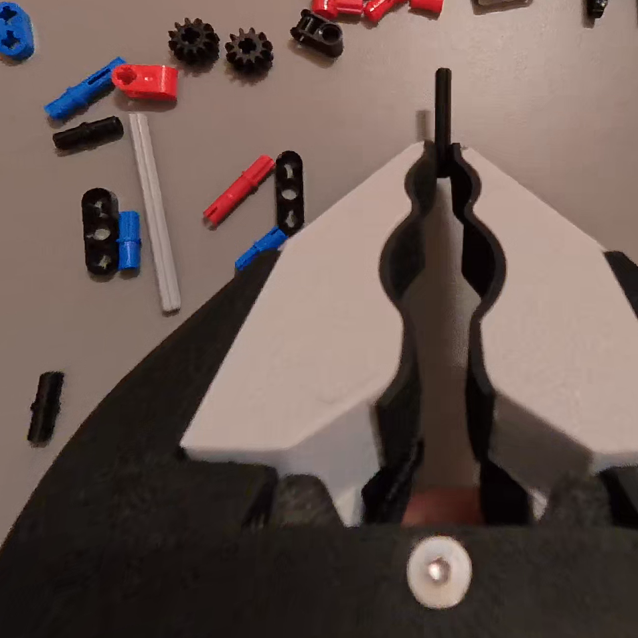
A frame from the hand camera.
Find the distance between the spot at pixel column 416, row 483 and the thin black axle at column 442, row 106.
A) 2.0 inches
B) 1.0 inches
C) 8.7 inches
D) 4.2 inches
D
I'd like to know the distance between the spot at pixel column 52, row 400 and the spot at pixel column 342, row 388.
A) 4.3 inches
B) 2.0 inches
A
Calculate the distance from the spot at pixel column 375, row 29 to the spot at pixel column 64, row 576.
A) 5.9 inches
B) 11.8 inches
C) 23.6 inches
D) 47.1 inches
A
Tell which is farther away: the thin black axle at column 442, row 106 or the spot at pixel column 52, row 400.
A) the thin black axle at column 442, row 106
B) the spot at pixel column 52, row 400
B
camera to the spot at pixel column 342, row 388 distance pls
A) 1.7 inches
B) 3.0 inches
B
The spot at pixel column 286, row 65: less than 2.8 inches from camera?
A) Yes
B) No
B
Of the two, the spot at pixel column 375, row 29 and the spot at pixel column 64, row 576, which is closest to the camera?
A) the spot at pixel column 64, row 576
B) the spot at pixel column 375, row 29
A
